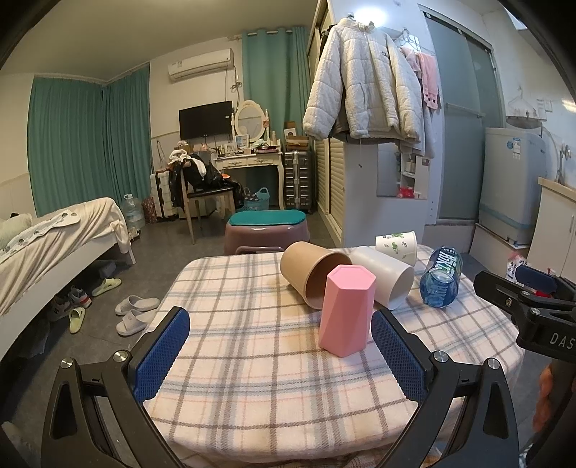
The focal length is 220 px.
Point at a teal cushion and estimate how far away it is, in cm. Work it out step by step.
Pixel: (266, 216)
Opposite edges: (229, 218), (305, 217)
Size in the image = √((305 − 229)² + (218 − 217)²) = 76 px
Physical size ≈ 30.4 cm
Depth = focal length × physical size / size in the image = 220 × 30.4 / 76 = 88.0 cm
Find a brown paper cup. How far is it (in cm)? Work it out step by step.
Pixel: (306, 264)
Opposite edges: (296, 290), (324, 248)
Size in the image = √((324 − 296)² + (290 − 248)²) = 50 px
Physical size ≈ 7.0 cm
Depth = focal length × physical size / size in the image = 220 × 7.0 / 50 = 30.8 cm
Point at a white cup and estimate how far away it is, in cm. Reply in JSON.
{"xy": [395, 277], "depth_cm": 26.6}
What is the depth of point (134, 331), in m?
0.872
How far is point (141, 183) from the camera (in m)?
2.798
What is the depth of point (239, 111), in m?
2.295
